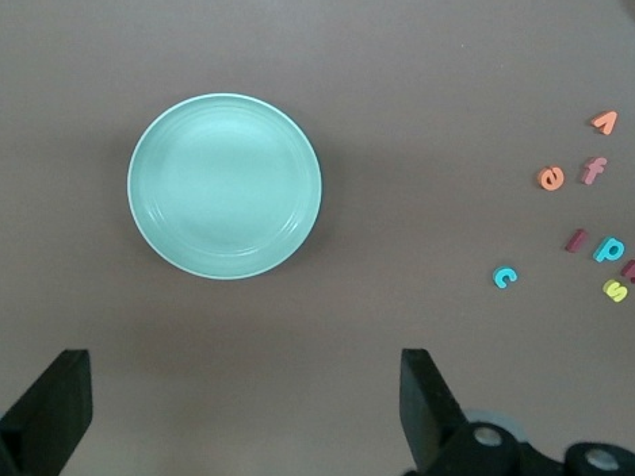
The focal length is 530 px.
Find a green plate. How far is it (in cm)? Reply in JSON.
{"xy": [224, 169], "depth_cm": 55.2}
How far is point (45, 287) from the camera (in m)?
0.574
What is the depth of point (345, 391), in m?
0.620
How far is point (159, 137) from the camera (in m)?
0.532
